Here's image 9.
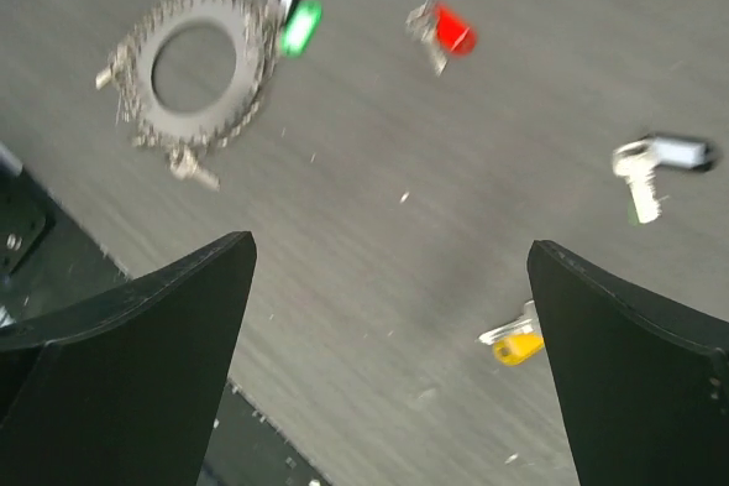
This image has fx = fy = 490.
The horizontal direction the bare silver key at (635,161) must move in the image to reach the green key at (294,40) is left.
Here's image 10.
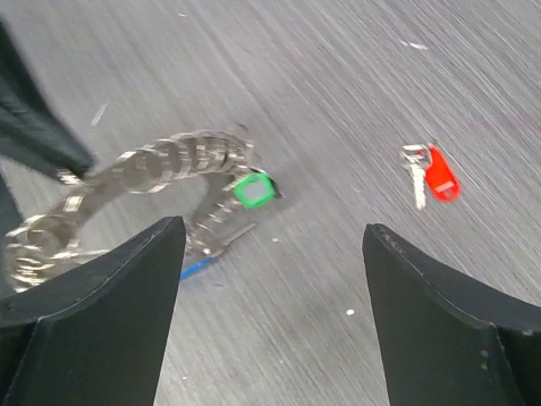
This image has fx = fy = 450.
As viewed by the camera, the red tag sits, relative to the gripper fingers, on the right.
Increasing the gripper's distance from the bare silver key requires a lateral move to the left.
